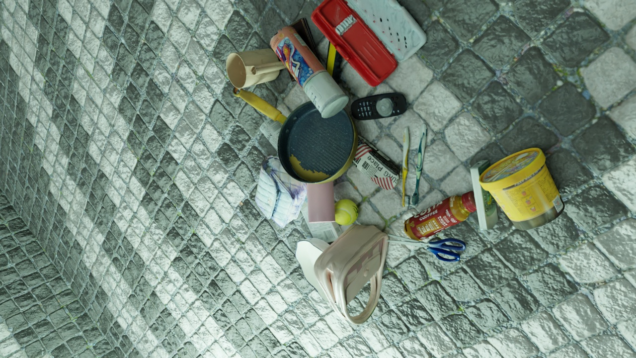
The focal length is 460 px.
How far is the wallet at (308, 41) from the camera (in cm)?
107.4
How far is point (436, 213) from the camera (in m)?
0.949
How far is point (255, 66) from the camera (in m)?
1.050
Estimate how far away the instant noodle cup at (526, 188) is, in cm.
83.2
